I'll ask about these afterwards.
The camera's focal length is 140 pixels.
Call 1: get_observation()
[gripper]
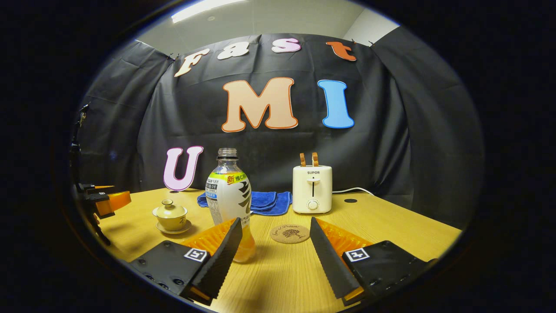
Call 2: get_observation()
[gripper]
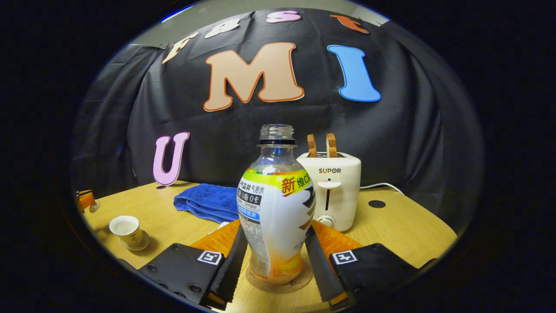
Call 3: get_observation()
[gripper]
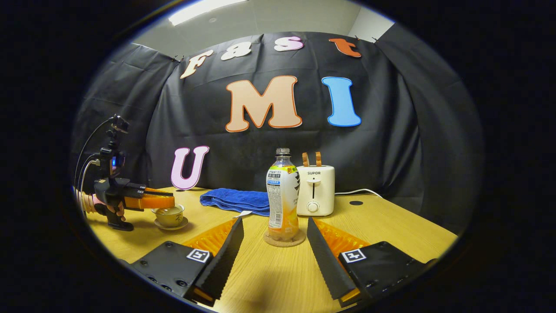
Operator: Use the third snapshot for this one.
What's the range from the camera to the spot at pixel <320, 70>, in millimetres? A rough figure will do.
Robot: 568mm
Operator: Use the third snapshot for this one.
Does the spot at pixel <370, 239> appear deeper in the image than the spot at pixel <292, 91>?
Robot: no
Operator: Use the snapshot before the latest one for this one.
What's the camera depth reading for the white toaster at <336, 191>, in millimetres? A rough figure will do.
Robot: 216mm
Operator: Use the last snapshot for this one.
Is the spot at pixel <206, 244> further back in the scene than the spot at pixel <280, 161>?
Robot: no
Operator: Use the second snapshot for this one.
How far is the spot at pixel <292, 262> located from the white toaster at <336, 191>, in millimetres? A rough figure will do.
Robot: 155mm
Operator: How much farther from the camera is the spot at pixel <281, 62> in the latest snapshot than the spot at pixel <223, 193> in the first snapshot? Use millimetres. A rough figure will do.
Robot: 446mm
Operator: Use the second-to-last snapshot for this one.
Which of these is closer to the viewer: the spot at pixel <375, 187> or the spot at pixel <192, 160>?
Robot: the spot at pixel <375, 187>
